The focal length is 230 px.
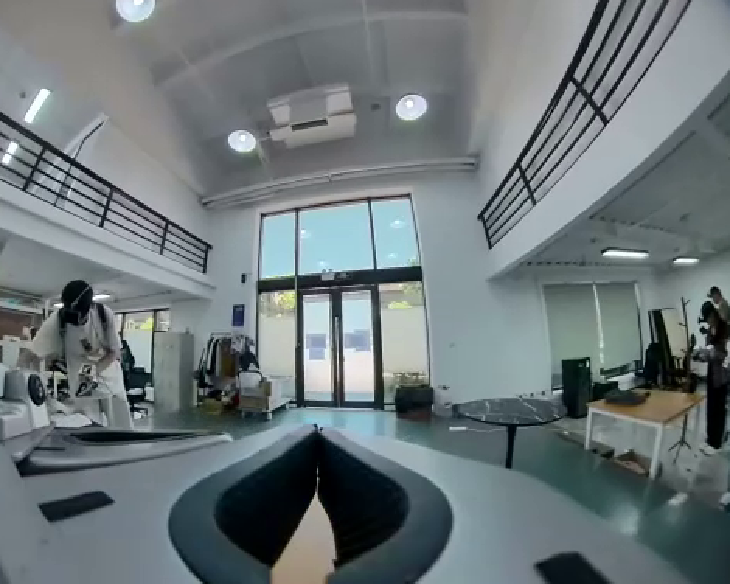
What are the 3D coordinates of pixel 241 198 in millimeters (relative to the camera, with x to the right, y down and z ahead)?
(-2573, -2091, 4464)

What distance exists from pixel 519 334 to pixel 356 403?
315.1cm

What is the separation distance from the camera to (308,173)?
176.42 inches

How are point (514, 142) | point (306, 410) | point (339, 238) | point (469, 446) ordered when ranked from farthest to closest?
1. point (339, 238)
2. point (306, 410)
3. point (514, 142)
4. point (469, 446)

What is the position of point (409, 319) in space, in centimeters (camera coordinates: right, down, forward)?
(81.5, 48.9, 430.3)

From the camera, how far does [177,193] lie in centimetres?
367.8

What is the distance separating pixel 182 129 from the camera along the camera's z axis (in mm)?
3142

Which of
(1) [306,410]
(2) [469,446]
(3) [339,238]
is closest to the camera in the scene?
(2) [469,446]

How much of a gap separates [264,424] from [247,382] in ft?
2.333

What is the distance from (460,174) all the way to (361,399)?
189.16 inches

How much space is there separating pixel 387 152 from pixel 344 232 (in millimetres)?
1845

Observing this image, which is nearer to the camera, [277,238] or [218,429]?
[218,429]

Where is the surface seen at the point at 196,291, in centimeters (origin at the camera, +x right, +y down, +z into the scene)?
(-325.0, -7.4, 384.4)

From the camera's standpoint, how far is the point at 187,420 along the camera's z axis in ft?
8.996

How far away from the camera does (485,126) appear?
348.5 centimetres

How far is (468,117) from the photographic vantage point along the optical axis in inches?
145.85

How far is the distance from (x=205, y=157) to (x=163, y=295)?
3305 mm

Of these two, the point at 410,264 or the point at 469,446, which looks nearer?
the point at 469,446

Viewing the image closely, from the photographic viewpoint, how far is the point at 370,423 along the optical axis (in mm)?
3192

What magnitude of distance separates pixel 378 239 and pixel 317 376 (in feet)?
9.451

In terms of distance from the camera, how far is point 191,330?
13.617ft

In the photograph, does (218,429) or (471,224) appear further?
(471,224)

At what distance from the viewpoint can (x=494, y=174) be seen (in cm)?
364.4
